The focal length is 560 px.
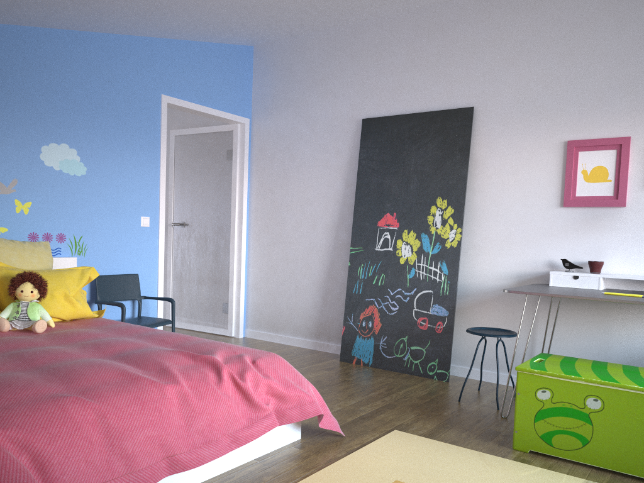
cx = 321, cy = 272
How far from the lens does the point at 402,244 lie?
14.2ft

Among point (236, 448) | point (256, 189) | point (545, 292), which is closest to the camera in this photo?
point (236, 448)

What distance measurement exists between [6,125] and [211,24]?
1.62 metres

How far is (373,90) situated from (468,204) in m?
1.28

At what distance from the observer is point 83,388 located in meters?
2.01

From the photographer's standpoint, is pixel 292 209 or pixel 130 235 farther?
pixel 292 209

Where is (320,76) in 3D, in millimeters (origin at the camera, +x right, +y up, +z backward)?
(-14, 1727, -4912)

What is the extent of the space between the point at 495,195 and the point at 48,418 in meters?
3.27

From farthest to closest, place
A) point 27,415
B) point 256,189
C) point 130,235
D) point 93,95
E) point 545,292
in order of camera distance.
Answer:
point 256,189 > point 130,235 > point 93,95 > point 545,292 > point 27,415

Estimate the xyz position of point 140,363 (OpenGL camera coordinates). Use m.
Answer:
(-0.76, -0.39, -2.35)

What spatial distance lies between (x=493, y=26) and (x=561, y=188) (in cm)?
129

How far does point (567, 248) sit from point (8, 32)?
392 centimetres

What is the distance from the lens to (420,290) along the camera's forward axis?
13.8ft

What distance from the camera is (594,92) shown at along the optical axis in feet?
11.9

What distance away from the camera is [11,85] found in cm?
360

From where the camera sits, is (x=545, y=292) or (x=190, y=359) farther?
(x=545, y=292)

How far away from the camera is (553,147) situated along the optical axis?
379 cm

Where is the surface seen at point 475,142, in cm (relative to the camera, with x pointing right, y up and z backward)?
(113, 96, -411)

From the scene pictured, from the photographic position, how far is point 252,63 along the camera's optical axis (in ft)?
17.6

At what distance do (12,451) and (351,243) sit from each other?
10.7ft

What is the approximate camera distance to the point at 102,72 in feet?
13.5

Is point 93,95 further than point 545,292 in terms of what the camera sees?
Yes

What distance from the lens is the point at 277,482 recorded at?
230 centimetres
